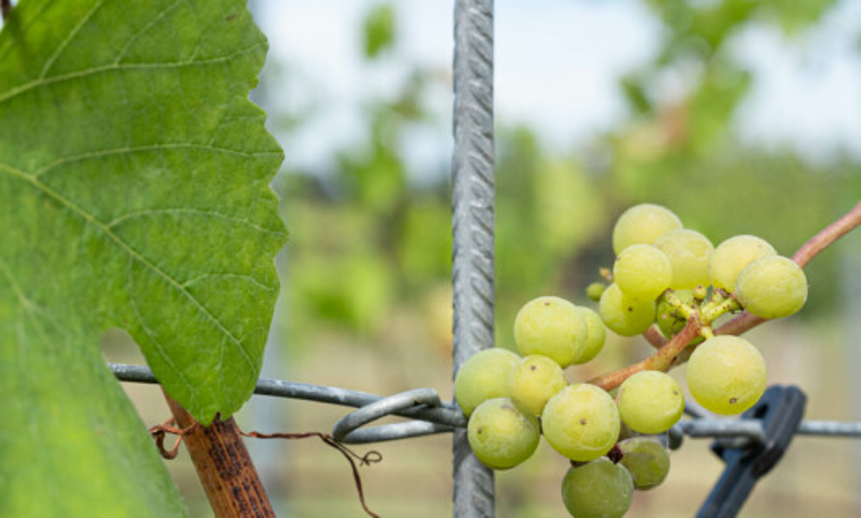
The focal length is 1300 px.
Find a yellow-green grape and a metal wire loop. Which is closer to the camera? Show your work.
Yellow-green grape: pixel (727, 374), depth ~ 22.4 cm
Metal wire loop: pixel (385, 410), depth ~ 25.8 cm
Comparison: 22.4 < 25.8
Closer: yellow-green grape
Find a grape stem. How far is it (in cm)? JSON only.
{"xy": [653, 360], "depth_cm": 23.9}
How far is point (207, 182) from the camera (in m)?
0.233
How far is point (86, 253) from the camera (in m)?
0.222
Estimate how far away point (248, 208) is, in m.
0.236
